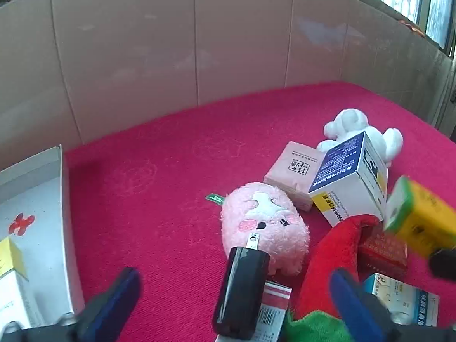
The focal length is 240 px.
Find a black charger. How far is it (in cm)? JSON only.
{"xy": [240, 290], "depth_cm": 10.5}
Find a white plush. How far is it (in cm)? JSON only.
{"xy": [351, 123], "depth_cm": 25.2}
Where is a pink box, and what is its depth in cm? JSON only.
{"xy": [295, 171], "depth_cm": 21.5}
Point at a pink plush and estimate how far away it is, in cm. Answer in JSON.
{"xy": [265, 225], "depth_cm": 15.6}
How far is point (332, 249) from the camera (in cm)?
15.4
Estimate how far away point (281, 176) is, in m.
0.211
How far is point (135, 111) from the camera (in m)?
0.316
